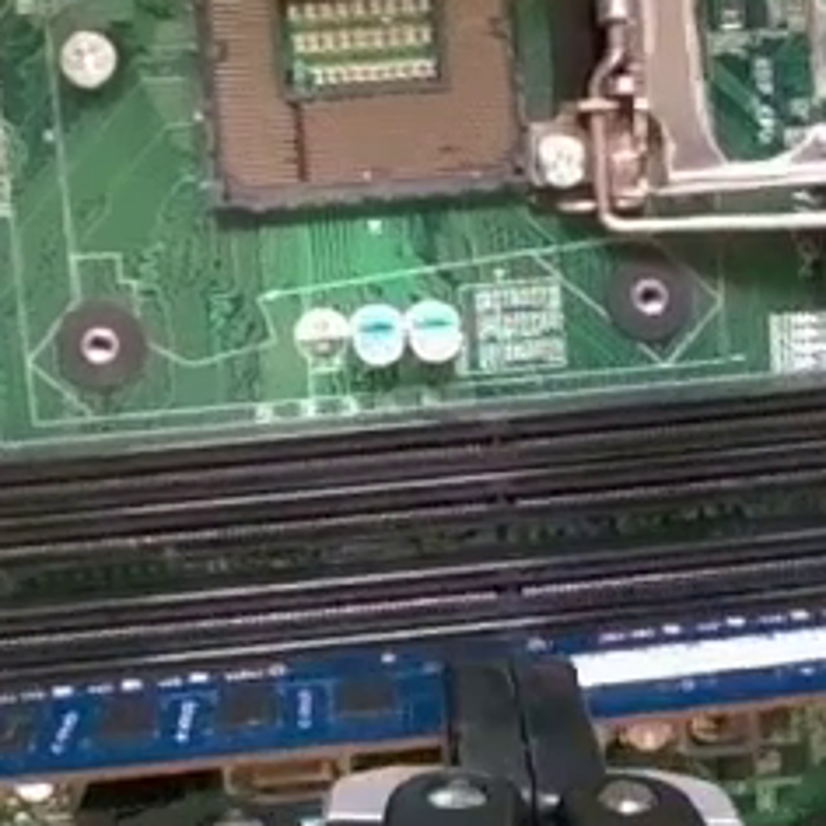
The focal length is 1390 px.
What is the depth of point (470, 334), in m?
0.188
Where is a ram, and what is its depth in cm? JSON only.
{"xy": [341, 701], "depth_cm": 17.3}
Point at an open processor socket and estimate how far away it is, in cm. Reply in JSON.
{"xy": [358, 47], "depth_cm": 18.2}
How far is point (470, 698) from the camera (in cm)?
15.1
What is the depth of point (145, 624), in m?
0.185
